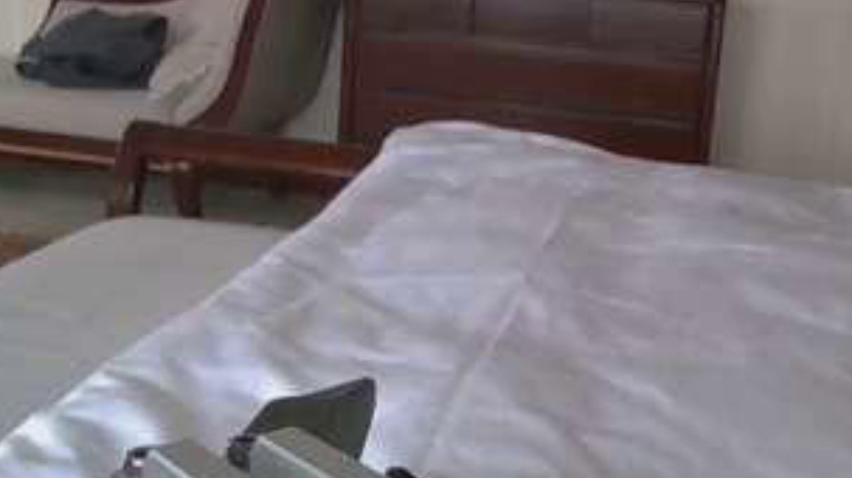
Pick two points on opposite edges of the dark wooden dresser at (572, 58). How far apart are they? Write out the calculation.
Actual size ≈ 113.4 cm
Endpoints: (343, 49), (714, 65)
Apparent size = √((714 - 343)² + (65 - 49)²) = 371 px
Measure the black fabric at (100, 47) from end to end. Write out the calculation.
Actual size ≈ 44.3 cm
Endpoints: (23, 47), (164, 47)
Apparent size = 164 - 23 = 141 px
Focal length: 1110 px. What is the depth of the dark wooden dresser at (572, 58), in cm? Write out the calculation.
Depth = focal length × actual size / apparent size = 1110 × 113.4 / 371 = 339.3 cm
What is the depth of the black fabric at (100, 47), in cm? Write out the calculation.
Depth = focal length × actual size / apparent size = 1110 × 44.3 / 141 = 348.7 cm
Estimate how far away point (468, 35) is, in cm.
336.7
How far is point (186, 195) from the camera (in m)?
3.277
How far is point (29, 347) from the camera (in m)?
1.272
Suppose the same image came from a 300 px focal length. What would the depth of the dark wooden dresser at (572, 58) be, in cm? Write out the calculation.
Depth = focal length × actual size / apparent size = 300 × 113.4 / 371 = 91.7 cm
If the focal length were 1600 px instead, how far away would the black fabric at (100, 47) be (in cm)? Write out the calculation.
Depth = focal length × actual size / apparent size = 1600 × 44.3 / 141 = 502.7 cm
